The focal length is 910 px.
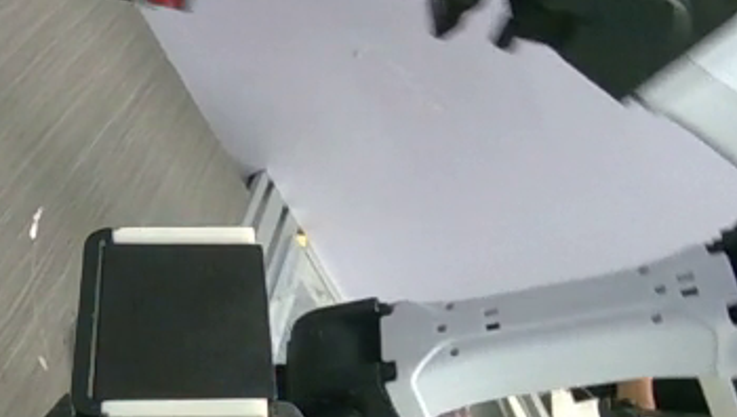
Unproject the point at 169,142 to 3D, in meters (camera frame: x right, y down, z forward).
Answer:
(-0.161, -0.054, 0.728)

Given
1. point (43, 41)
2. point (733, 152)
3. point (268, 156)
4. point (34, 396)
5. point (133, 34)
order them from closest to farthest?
point (733, 152) → point (34, 396) → point (43, 41) → point (133, 34) → point (268, 156)

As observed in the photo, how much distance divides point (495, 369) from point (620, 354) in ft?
0.219

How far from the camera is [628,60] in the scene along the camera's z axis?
1.229 ft

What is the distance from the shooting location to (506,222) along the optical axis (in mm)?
877

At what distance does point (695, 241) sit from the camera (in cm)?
86.7

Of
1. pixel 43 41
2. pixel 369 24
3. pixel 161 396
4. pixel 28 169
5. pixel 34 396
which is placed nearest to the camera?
pixel 161 396

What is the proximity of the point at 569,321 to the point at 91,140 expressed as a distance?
336mm

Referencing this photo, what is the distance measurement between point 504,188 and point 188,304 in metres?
0.763

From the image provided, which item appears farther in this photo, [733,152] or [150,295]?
[733,152]

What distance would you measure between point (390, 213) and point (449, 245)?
0.211 feet

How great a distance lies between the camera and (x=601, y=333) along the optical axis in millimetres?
534

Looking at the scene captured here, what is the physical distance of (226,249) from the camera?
0.381ft

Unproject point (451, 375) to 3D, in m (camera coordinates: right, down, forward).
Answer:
(0.047, 0.099, 0.548)

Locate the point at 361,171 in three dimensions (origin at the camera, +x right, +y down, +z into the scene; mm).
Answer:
(-10, -33, 861)

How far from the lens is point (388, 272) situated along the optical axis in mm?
915

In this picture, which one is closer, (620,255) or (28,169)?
(28,169)

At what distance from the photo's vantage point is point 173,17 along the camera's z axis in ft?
2.564

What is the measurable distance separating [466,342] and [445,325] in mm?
17

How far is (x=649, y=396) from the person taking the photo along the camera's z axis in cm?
164.0

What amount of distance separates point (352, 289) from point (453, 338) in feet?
1.277

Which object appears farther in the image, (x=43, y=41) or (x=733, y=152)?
(x=43, y=41)

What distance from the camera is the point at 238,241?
0.118 meters
